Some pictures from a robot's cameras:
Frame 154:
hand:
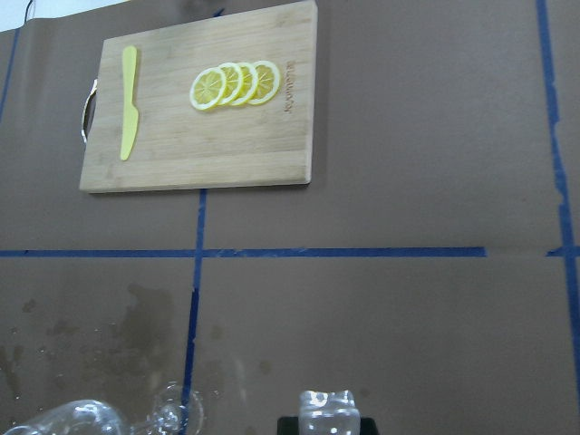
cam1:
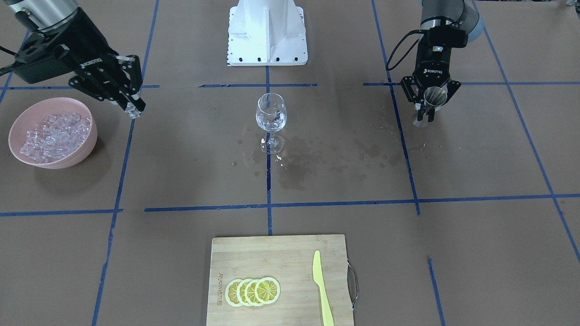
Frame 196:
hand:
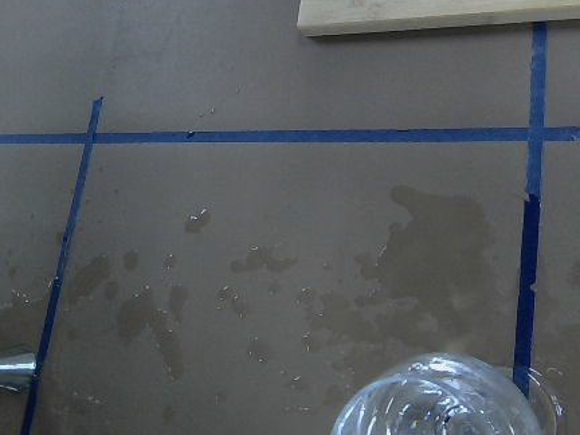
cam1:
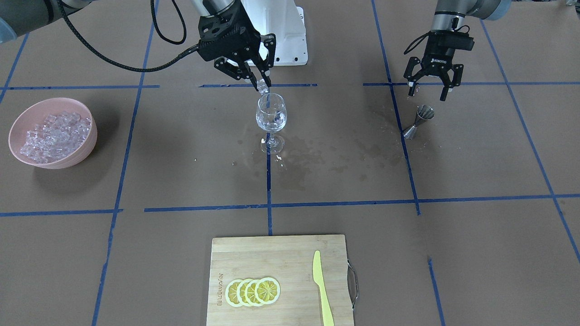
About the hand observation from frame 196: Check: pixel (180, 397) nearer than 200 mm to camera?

no

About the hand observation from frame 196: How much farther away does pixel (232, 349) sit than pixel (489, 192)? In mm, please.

My estimate is 67 mm.

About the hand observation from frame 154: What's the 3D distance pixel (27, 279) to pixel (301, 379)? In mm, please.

They're about 423 mm apart.

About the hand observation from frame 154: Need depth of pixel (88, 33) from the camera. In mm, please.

673 mm or so.

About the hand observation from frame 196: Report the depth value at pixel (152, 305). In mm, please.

Roughly 523 mm.

